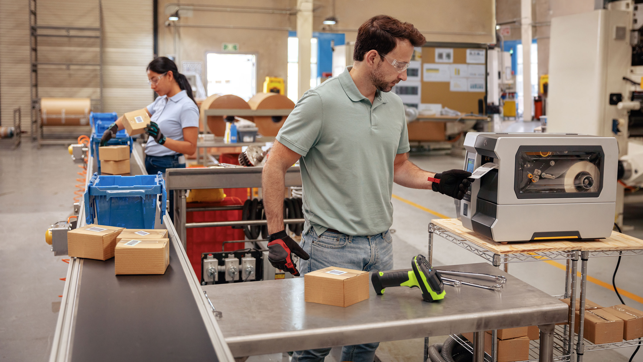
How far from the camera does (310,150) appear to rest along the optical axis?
5.84 feet

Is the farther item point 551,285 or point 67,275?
point 551,285

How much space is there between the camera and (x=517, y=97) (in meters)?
12.1

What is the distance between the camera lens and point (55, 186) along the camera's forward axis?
690 cm

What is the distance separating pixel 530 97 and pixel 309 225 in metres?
2.89

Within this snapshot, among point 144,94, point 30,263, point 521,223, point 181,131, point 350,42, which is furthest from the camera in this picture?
point 144,94

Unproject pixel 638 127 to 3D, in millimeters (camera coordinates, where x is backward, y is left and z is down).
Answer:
(-4809, -3063, -521)

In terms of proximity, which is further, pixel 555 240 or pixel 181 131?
pixel 181 131

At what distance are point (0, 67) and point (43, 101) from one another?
2058 millimetres

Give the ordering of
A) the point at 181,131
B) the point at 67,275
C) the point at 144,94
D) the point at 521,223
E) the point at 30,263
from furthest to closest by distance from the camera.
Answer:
the point at 144,94 > the point at 30,263 > the point at 181,131 > the point at 521,223 > the point at 67,275

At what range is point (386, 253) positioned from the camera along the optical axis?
1869mm

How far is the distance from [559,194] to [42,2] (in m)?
13.2

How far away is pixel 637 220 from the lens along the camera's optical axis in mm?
5555

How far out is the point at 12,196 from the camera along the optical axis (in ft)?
20.5

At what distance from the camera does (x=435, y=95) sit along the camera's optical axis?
11.2 m

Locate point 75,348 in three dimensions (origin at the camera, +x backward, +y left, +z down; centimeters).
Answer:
(-104, 51, 35)

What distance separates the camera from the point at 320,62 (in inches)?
488

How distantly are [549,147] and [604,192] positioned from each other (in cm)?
32

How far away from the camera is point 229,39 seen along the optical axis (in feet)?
42.4

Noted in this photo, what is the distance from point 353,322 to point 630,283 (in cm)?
333

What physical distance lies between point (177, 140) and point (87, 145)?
141 centimetres

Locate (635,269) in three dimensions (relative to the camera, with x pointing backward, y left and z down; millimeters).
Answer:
(-4055, -2563, 719)

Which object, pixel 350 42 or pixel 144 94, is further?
pixel 144 94
